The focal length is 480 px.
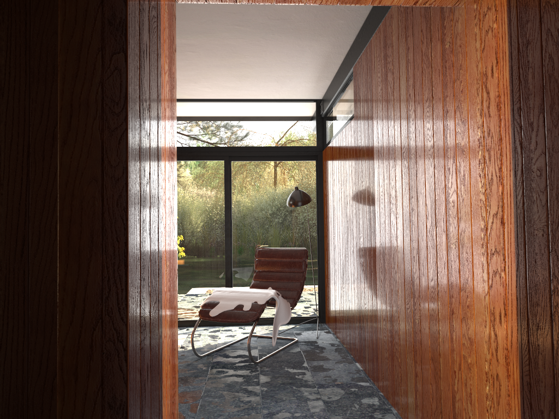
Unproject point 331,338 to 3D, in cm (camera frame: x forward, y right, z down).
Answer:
(474, 51, 126)

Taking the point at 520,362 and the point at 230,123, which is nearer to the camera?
the point at 520,362

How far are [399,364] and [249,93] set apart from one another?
350 centimetres

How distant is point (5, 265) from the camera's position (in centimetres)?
163

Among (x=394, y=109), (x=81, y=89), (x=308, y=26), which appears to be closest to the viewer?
(x=81, y=89)

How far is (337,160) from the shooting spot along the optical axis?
4.67 m

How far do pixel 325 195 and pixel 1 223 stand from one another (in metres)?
4.05

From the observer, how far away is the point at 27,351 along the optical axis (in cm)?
162

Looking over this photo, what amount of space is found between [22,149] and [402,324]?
208 cm

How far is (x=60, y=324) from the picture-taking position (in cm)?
105

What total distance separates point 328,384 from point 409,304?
3.59ft

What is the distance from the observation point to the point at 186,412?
2.87 m

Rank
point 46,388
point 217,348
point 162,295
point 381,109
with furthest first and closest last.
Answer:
point 217,348, point 381,109, point 46,388, point 162,295

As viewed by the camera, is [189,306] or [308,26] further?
[189,306]

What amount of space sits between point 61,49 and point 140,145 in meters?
0.27

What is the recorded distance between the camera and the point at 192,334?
13.0 feet

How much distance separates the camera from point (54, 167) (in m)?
1.65

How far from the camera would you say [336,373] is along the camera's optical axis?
359cm

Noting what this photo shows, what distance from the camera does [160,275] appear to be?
1457 millimetres

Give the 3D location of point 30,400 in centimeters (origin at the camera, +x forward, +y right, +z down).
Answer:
(161, -83, 64)

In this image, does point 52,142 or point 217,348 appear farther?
point 217,348

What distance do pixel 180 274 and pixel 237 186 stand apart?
118 centimetres

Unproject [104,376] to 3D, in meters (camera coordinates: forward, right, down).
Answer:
(1.06, -0.38, 0.36)
